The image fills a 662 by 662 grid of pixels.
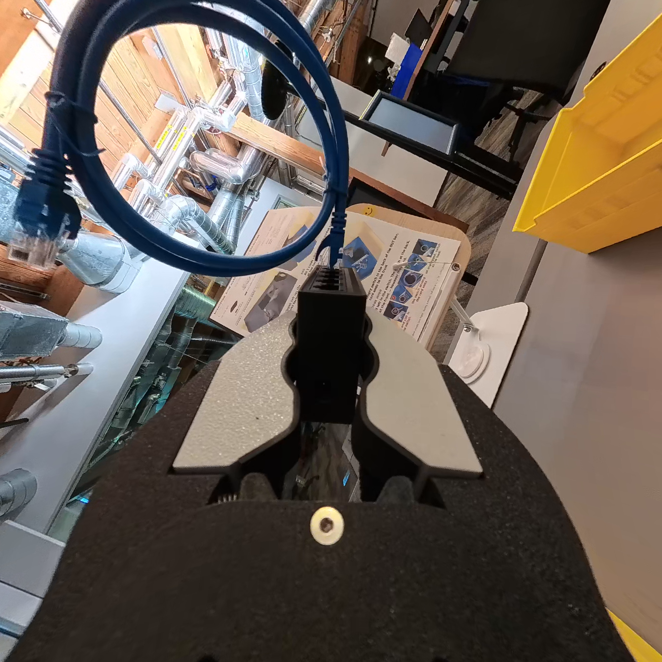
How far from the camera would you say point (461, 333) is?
587 mm

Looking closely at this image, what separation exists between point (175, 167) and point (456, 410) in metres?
3.286

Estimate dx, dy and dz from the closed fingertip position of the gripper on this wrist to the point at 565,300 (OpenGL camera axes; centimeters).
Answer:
(31.8, 3.3, -23.2)

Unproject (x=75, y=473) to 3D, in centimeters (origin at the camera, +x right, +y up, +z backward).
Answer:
(-226.8, -126.2, -246.4)

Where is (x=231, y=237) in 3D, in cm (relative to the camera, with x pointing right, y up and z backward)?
(-126.8, 119.7, -355.3)

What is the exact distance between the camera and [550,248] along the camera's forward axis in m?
0.453

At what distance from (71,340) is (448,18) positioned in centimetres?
382.1

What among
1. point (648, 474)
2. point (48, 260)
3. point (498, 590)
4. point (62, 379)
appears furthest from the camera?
point (62, 379)

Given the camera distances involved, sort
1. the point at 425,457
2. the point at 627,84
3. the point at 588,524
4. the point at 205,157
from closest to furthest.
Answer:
the point at 425,457 < the point at 588,524 < the point at 627,84 < the point at 205,157

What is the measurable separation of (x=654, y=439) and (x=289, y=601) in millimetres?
331

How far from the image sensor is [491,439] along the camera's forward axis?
0.229ft

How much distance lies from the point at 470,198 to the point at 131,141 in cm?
372.9

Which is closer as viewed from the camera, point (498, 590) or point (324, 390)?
point (498, 590)

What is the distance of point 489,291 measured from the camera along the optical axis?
570 mm

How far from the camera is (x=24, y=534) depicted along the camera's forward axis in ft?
7.461

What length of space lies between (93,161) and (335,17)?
645.5 centimetres

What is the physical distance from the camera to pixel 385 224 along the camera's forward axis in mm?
473

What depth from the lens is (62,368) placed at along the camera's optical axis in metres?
2.240

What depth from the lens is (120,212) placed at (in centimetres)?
9.5

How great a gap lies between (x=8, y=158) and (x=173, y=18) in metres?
2.206

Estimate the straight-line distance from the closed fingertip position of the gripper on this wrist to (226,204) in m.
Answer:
3.795

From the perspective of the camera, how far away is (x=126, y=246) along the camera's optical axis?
7.934ft

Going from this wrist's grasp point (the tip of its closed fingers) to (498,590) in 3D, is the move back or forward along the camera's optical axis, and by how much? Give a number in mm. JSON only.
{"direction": "back", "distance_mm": 101}

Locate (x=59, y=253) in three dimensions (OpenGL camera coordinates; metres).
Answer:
(-1.930, 0.549, -1.977)

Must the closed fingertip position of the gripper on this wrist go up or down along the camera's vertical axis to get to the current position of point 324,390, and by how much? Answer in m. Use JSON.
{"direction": "down", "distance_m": 0.031}

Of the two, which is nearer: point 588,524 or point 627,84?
point 588,524
